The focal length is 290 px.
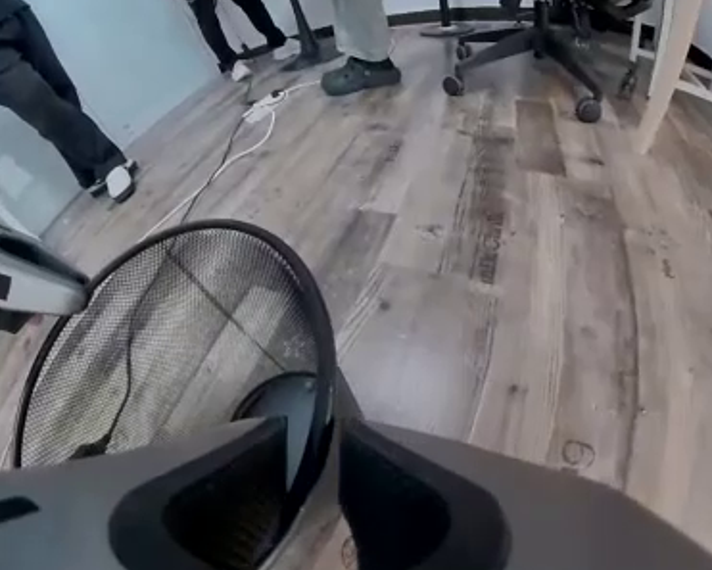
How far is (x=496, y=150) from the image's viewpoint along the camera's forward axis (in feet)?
1.977

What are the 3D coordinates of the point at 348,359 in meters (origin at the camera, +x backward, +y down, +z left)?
(-0.395, 0.104, 0.009)

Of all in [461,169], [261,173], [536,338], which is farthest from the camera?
[261,173]

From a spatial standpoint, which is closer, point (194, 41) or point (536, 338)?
point (536, 338)

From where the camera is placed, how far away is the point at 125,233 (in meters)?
0.757

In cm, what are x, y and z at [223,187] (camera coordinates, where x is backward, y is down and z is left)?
(-75.3, -28.4, 37.4)

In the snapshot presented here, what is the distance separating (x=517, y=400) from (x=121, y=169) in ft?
4.825

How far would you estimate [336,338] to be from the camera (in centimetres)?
41.6

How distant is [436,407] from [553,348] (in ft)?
0.569

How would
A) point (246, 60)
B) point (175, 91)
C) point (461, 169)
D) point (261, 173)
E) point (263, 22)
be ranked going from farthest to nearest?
point (246, 60), point (175, 91), point (263, 22), point (261, 173), point (461, 169)

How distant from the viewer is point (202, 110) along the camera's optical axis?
132.8cm

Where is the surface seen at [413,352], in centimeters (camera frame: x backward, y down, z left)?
(-38.5, 9.0, -7.8)

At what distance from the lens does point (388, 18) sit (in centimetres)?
158.1

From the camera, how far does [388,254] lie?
49.1cm

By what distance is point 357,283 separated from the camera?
468 mm

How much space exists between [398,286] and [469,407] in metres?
0.201

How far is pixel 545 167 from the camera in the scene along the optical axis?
541mm

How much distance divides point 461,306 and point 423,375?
0.115 meters

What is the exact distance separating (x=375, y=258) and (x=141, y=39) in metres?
2.342

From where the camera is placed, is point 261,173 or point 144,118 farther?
point 144,118

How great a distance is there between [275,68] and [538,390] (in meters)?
1.986

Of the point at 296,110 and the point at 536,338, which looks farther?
the point at 296,110

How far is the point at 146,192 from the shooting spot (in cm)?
89.2
